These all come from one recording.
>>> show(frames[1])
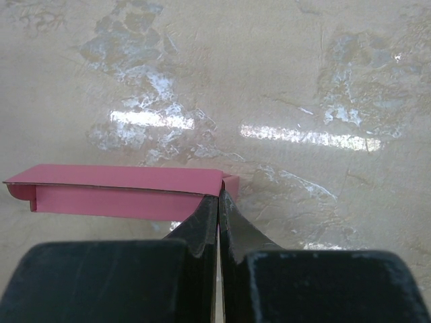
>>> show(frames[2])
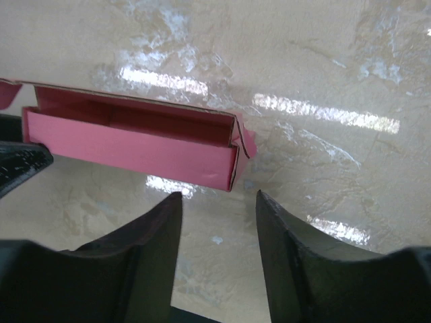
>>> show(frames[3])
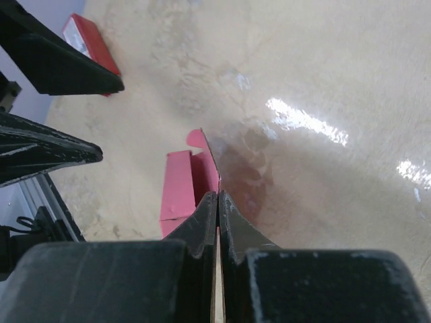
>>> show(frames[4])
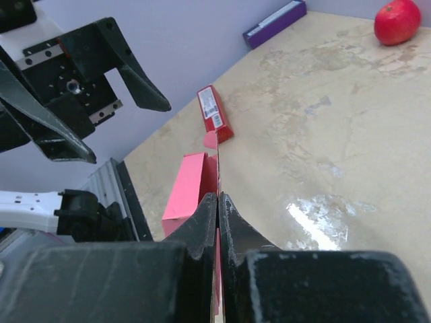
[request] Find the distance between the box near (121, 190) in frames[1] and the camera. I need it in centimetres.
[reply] About 16.1cm from the camera.
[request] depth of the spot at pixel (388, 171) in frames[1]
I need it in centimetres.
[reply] Looks like 21.2cm.
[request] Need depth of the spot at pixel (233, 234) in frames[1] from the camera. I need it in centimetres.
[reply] Maybe 8.5cm.
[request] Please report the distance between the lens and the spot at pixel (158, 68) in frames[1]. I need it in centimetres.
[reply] About 24.4cm.
